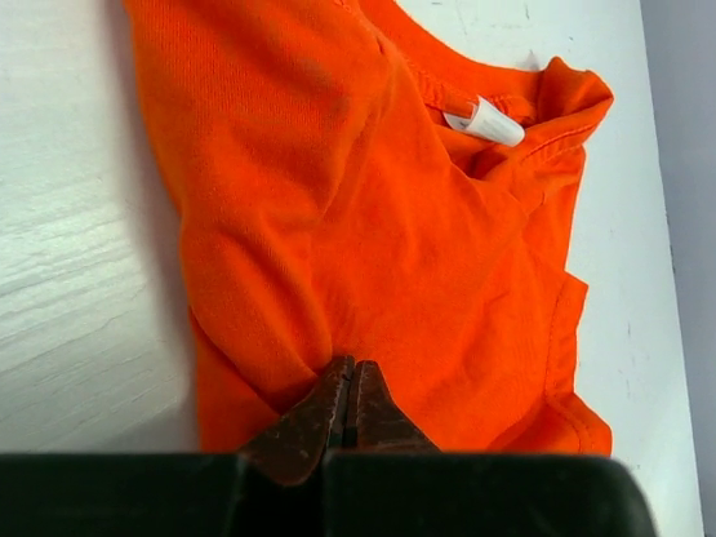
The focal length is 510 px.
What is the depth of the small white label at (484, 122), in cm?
19.5
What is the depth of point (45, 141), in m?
0.095
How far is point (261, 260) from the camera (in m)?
0.116
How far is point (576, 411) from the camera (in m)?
0.246
